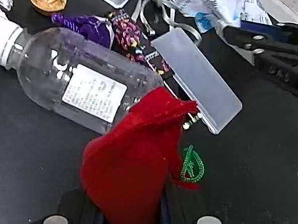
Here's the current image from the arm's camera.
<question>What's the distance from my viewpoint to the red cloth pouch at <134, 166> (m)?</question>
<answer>0.089 m</answer>
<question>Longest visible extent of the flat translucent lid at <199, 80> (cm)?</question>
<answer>10.7 cm</answer>
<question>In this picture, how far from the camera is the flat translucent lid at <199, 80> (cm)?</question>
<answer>29.2 cm</answer>
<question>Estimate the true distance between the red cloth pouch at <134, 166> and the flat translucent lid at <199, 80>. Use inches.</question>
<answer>8.5 in</answer>
